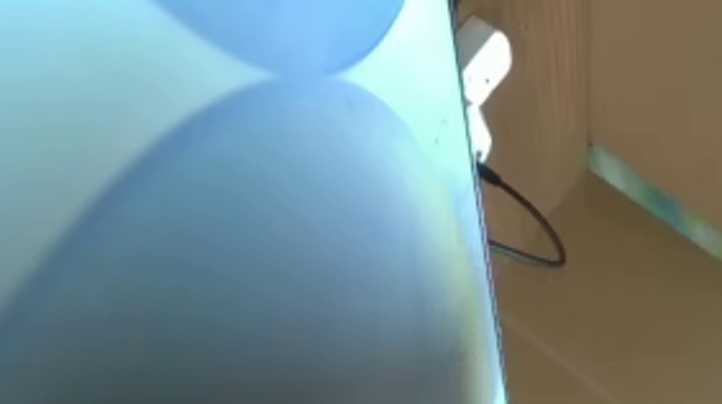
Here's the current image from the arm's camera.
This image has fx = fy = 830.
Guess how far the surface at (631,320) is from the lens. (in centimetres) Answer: Depth: 93.1 cm.
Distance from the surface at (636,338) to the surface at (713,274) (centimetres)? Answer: About 11.9 cm apart.
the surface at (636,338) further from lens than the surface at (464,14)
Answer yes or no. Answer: yes
